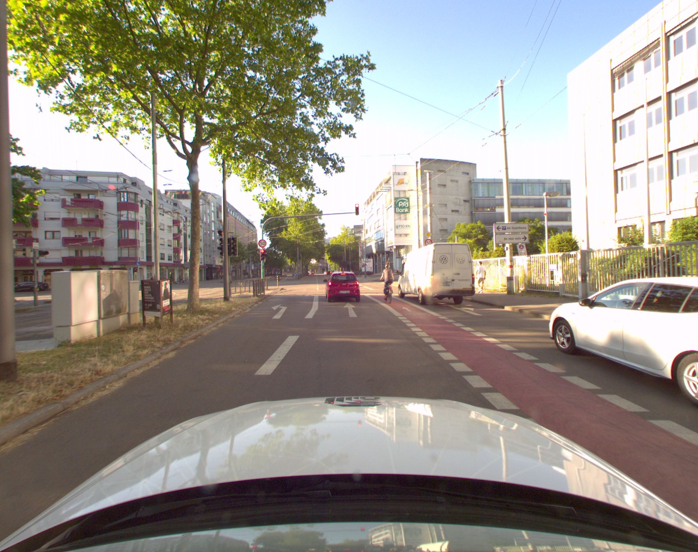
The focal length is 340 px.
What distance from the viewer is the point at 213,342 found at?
7.34 metres

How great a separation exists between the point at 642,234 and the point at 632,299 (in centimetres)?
2595

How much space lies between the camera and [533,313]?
448 inches

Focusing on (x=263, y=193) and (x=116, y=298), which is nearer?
(x=116, y=298)

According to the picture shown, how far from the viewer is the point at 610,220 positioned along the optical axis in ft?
105

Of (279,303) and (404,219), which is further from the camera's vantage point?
(404,219)

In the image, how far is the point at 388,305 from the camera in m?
14.7

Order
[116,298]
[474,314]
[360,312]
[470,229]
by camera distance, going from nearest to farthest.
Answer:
[116,298] → [474,314] → [360,312] → [470,229]

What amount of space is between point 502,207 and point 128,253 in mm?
74018

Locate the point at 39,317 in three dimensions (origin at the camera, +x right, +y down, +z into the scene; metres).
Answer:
(-12.82, 1.70, 14.01)

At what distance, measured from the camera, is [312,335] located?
8.01 meters

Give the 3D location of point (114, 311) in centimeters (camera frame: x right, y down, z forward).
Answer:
(-573, 84, 827)

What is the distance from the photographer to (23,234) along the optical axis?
48356 millimetres

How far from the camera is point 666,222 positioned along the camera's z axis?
27.7m

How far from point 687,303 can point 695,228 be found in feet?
86.8

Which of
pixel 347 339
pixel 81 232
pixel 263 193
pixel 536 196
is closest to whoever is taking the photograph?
pixel 347 339

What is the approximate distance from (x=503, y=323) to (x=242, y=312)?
352 inches

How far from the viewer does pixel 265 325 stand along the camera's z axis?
31.4ft

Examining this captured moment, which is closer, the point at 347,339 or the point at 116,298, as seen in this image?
the point at 347,339

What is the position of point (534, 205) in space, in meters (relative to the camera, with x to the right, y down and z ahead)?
(42.46, -16.08, 77.58)

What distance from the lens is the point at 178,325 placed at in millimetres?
8702

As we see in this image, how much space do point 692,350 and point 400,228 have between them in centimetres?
7511

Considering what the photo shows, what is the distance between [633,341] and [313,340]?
215 inches
